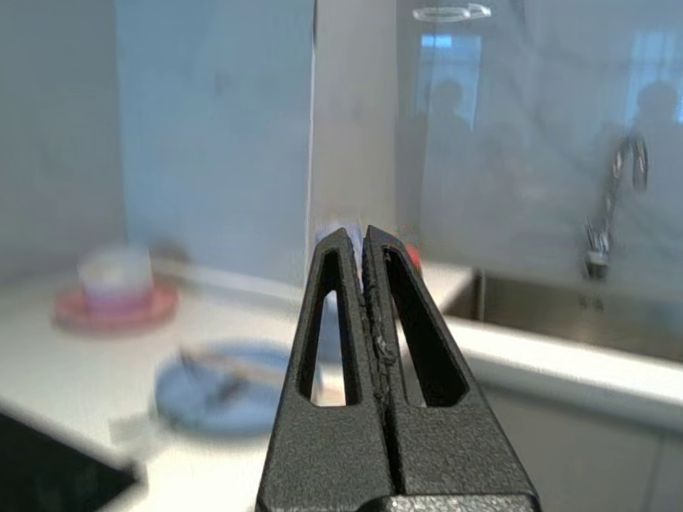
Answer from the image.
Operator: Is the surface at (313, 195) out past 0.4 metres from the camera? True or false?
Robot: True.
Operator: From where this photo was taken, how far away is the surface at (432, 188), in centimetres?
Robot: The camera is separated from the surface at (432, 188) by 146.7 centimetres.
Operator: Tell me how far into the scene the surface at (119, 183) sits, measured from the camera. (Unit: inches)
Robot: Relative to the camera, the surface at (119, 183) sits at a depth of 39.6 inches.
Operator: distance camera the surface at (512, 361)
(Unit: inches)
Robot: From where the picture was taken, the surface at (512, 361) is about 31.4 inches away.
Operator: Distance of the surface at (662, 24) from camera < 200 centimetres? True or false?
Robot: True.
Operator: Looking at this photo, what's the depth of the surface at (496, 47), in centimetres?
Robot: From the viewpoint of this photo, the surface at (496, 47) is 128.9 centimetres away.
